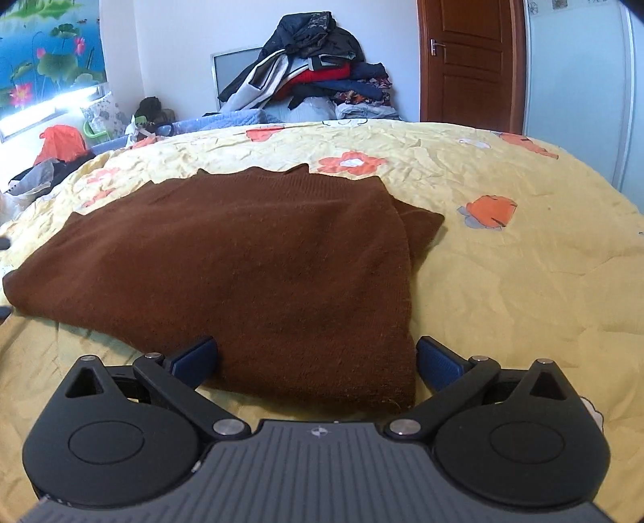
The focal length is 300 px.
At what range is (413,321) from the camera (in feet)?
0.524

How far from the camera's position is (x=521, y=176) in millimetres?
328

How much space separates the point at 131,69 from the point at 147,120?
0.644m

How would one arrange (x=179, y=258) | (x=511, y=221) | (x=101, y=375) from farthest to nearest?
1. (x=511, y=221)
2. (x=179, y=258)
3. (x=101, y=375)

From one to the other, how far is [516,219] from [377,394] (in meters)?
0.234

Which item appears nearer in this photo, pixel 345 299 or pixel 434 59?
pixel 345 299

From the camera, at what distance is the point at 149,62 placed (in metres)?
2.054

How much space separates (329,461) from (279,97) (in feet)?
6.774

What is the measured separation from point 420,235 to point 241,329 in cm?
14.5

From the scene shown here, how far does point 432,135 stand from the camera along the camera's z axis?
1.650 ft

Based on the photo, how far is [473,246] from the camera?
21.3 cm

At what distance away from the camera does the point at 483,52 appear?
1593 mm

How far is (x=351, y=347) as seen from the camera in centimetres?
13.6

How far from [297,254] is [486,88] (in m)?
2.511

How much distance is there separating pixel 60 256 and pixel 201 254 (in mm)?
161

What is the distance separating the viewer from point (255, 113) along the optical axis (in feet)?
3.096

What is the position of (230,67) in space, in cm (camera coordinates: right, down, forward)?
(-74.7, -172.6, 205.3)

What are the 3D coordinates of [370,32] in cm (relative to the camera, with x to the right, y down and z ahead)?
(39.2, -179.4, 172.0)

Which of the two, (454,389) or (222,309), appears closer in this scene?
(454,389)

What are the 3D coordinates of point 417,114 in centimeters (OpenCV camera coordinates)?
(78.4, -123.1, 204.9)

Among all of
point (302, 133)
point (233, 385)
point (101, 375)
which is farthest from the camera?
point (302, 133)

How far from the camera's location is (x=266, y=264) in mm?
178

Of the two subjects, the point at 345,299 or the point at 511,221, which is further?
the point at 511,221
